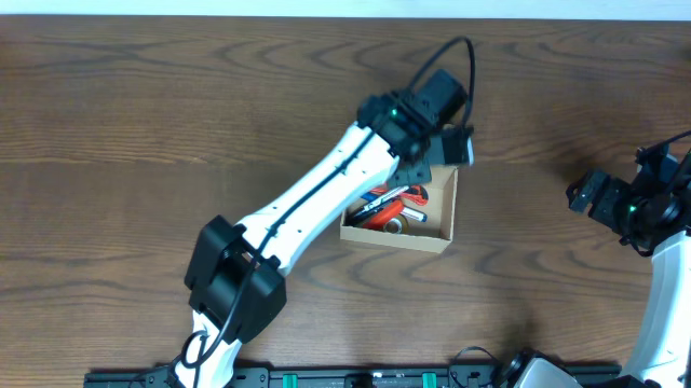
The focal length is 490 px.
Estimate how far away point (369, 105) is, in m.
0.54
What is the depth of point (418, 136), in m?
0.52
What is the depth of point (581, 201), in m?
0.70
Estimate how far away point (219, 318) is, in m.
0.50
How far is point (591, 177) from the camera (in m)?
0.69
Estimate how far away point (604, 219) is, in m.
0.68
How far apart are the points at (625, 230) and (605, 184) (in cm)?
6.7
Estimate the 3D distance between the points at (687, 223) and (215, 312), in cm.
48.2
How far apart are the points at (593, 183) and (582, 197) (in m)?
0.02
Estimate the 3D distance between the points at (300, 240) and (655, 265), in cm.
37.1
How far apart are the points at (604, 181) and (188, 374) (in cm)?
62.0
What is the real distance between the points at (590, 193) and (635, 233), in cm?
8.3
